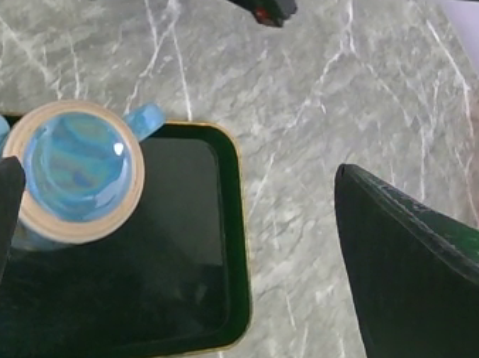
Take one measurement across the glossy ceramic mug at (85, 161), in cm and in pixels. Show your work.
Actual size ≈ 8.1 cm
Edge pixels: (76, 100), (97, 239)
Size in the image = √((97 - 76)² + (239 - 100)²) = 141 px
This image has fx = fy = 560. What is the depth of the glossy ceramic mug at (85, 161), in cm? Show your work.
Distance = focal length × actual size / size in the image = 560 × 8.1 / 141 = 32.2 cm
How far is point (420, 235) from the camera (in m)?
0.093
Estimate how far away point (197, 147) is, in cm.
48.8
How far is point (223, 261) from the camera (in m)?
0.471
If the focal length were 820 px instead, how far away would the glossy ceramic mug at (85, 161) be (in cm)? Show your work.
Distance = focal length × actual size / size in the image = 820 × 8.1 / 141 = 47.1 cm
